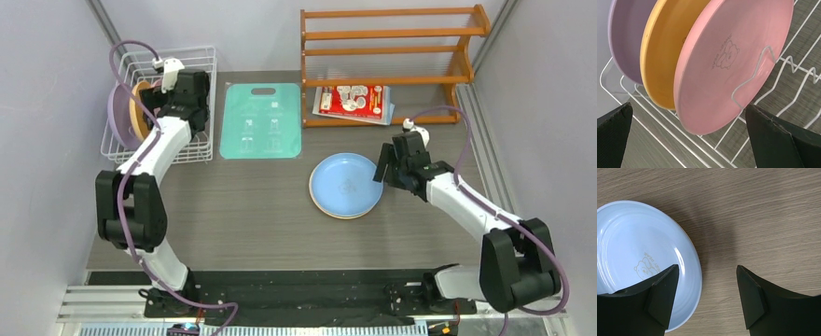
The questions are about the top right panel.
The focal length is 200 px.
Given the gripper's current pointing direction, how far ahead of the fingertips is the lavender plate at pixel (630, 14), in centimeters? 11.5 cm
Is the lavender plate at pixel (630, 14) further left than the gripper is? yes
